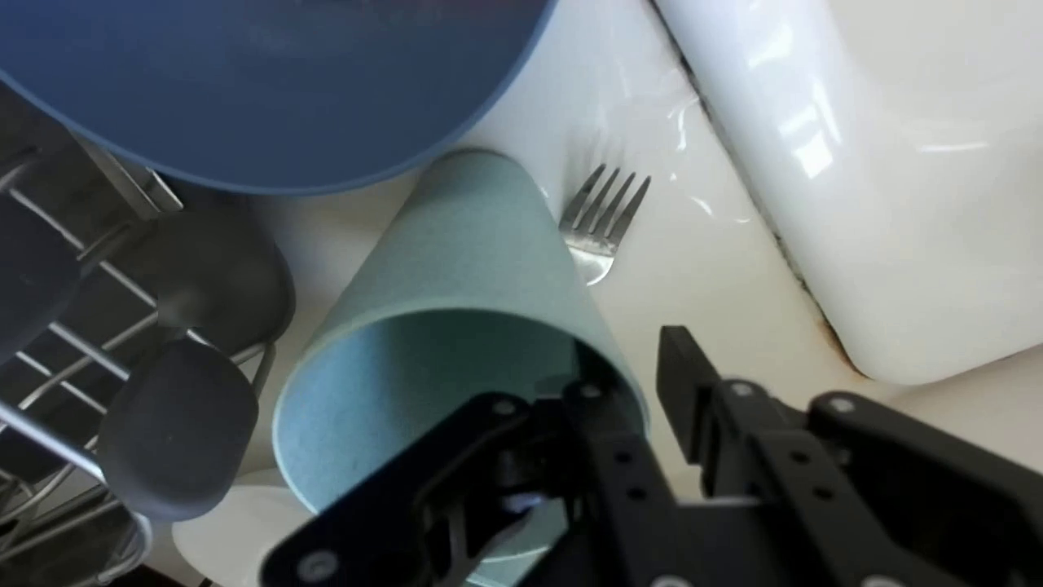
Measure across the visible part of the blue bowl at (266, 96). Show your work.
True size ≈ 12.7 cm
Opposite edges: (26, 97), (497, 97)
Apparent size = 497 - 26 = 471 px
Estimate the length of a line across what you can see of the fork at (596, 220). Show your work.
True size ≈ 2.6 cm
Opposite edges: (567, 206), (624, 233)
Apparent size = sqrt((624 - 567)^2 + (233 - 206)^2) = 63 px
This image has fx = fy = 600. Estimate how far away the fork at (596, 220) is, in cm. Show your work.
Distance = focal length * true size / apparent size = 600 * 2.6 / 63 = 24.8 cm
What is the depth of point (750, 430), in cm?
10.7
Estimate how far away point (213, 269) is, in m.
0.238
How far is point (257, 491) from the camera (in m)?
0.335
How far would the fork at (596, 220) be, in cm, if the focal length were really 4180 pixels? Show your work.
Distance = focal length * true size / apparent size = 4180 * 2.6 / 63 = 172.5 cm
